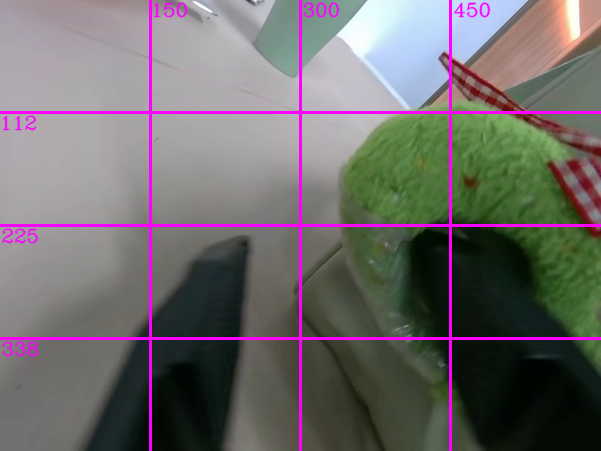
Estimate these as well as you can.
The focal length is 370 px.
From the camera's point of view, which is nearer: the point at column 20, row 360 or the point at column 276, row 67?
It's the point at column 20, row 360.

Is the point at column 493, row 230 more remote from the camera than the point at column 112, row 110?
No.

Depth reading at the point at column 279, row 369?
I'd say 0.124 m.

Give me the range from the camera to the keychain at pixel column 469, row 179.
The keychain at pixel column 469, row 179 sits about 0.079 m away.

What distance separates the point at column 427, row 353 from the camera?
That's 0.091 m.

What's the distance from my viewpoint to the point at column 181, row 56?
The depth is 0.229 m.

